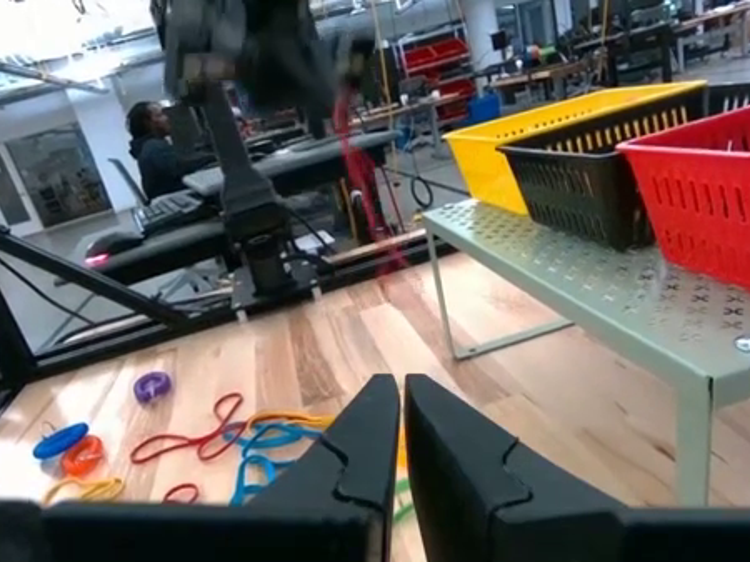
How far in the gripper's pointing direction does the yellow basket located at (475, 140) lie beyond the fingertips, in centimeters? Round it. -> 30 cm
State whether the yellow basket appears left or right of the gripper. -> Right
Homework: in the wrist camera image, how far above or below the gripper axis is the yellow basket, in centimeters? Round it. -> Up: 3 cm
